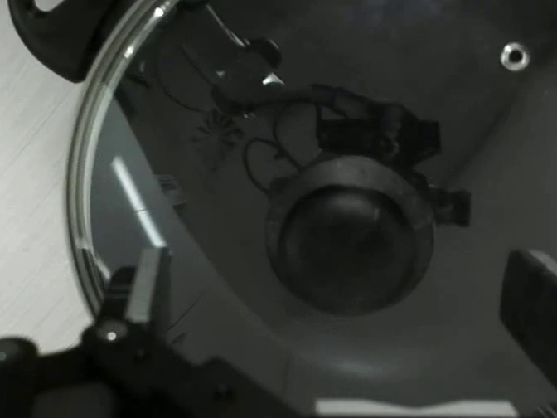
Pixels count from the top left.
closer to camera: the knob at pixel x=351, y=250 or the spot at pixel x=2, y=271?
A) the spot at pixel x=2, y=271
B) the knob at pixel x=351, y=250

B

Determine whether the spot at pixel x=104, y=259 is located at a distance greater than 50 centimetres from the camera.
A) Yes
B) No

B

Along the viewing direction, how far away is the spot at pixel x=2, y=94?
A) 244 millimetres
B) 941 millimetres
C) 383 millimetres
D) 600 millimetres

C

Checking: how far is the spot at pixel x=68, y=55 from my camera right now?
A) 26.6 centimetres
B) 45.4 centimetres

A

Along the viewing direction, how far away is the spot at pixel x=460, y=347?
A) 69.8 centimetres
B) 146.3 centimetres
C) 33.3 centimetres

C

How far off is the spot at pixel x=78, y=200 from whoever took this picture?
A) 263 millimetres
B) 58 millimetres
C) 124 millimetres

A

